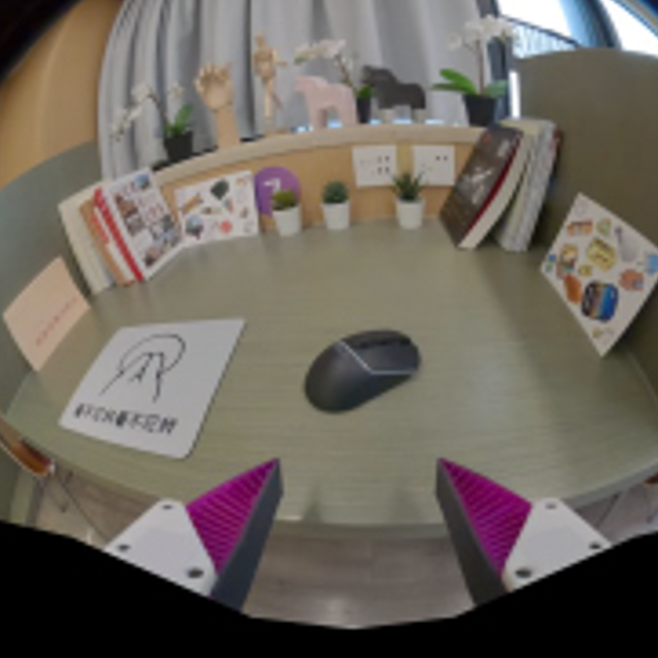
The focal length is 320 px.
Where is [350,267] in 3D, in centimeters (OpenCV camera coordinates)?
(2.9, -8.6, 43.7)

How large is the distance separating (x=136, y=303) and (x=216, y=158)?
0.320 m

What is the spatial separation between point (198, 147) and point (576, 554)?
44.51 inches

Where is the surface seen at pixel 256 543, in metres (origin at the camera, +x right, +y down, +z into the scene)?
(-0.029, 0.078, 0.095)

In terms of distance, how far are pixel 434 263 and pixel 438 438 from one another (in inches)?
10.82

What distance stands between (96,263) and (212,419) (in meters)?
0.532

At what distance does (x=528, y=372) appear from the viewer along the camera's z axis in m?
0.237

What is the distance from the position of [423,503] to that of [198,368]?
0.812 feet

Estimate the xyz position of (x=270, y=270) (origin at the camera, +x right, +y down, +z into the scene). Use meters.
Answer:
(-0.088, -0.087, 0.466)

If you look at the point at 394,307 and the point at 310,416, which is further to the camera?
the point at 394,307

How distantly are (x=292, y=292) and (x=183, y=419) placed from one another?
212 millimetres

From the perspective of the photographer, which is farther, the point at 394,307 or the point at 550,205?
the point at 550,205

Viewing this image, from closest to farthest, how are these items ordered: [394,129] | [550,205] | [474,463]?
[474,463] → [550,205] → [394,129]

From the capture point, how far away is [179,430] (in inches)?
9.66

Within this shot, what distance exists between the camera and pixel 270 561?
29.82 inches

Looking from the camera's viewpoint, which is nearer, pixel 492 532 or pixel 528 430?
pixel 492 532

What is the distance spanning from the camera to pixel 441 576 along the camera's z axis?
0.647m

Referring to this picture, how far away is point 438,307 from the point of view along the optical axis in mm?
333

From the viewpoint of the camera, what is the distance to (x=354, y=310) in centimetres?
35.1

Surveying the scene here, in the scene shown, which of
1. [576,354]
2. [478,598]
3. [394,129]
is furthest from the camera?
[394,129]

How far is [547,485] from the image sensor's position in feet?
0.513

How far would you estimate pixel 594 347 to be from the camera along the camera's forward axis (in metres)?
0.240

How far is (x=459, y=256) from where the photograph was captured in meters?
0.425
